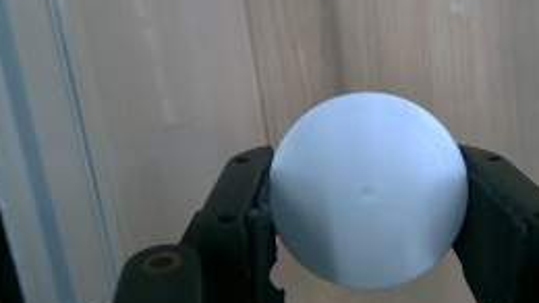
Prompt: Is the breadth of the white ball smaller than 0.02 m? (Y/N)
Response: N

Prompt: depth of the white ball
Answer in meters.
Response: around 0.087 m

